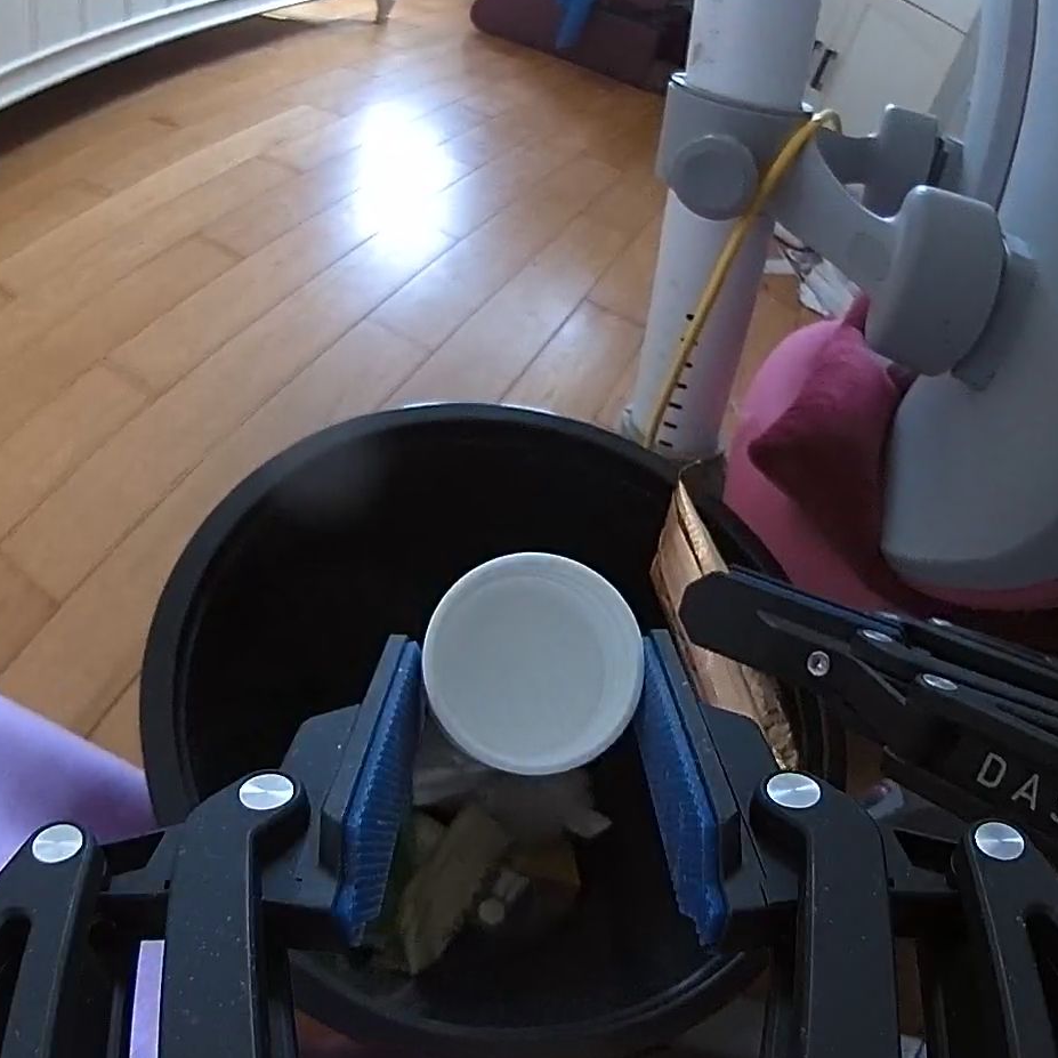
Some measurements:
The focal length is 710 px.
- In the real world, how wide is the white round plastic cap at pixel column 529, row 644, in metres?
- ~0.035 m.
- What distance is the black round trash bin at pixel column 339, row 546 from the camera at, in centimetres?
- ~32.1 cm.
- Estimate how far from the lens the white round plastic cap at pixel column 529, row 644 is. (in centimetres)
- ~10.8 cm.
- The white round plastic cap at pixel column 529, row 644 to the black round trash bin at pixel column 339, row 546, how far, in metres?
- ~0.230 m.
